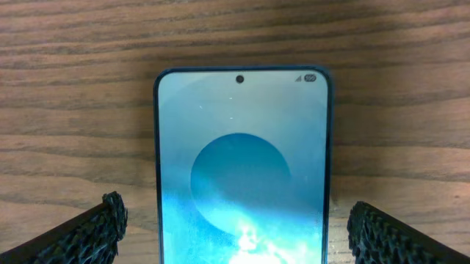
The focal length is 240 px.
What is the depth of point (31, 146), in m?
0.118
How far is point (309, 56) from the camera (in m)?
0.104
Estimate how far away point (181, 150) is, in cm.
10.2
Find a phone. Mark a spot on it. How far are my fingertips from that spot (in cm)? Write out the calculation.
Where the fingertips would meet: pixel (234, 216), depth ~ 9.5 cm
Phone: pixel (244, 116), depth ~ 9.8 cm
Ahead = object depth - fingertip depth = 9.8 - 9.5 = 0.3 cm
Right of the fingertips ~ 0.4 cm
Down from the fingertips ~ -4.0 cm
Straight-line distance = sqrt(ahead**2 + right**2 + down**2) = sqrt(0.3**2 + 0.4**2 + (-4.0)**2) = 4.0 cm
